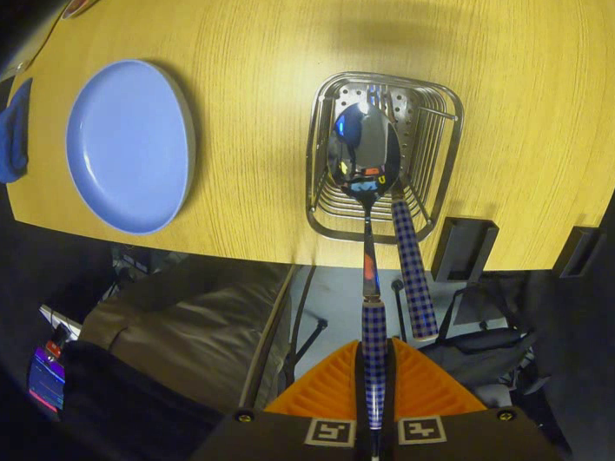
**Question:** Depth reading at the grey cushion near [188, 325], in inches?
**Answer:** 16.1 inches

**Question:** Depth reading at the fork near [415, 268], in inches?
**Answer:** 5.8 inches

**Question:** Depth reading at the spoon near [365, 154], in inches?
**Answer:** 6.4 inches

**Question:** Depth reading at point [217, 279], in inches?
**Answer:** 22.4 inches

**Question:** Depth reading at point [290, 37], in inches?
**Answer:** 7.5 inches

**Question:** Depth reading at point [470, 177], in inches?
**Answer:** 9.1 inches

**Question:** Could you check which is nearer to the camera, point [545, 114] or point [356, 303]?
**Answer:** point [545, 114]

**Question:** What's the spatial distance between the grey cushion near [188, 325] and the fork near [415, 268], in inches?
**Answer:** 15.5 inches

